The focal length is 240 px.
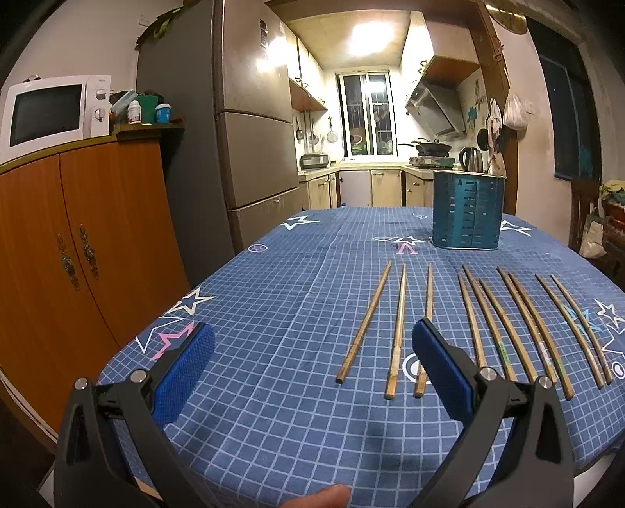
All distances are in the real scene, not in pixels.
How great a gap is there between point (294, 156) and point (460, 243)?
3.255ft

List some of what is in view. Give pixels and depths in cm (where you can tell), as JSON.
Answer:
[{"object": "fridge", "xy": [250, 129], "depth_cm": 78.0}, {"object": "orange cabinet", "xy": [78, 242]}, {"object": "microwave", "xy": [51, 110]}, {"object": "teal slotted utensil holder", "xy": [467, 211], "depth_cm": 35.5}, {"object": "blue star-patterned tablecloth", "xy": [280, 296], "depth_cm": 30.3}]

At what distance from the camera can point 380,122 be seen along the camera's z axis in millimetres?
2972

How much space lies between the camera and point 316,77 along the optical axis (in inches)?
90.23

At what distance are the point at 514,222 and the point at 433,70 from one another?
5.248 ft

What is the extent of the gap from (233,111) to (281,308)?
73.0cm

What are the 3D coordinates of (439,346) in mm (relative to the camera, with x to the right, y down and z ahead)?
(51, 36, 84)

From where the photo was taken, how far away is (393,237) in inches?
18.78

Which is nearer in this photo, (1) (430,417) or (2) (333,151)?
(1) (430,417)

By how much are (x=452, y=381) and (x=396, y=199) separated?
3.006 meters

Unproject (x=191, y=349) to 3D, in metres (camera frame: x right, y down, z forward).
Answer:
(-0.051, 0.038, 0.087)

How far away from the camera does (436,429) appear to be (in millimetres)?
114

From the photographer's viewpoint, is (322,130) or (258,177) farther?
(322,130)

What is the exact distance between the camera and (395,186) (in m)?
2.736

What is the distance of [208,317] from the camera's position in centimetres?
26.8

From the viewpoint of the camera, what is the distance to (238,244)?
2.695 feet

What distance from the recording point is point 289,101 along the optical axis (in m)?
1.046

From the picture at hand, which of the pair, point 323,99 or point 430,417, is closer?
point 430,417
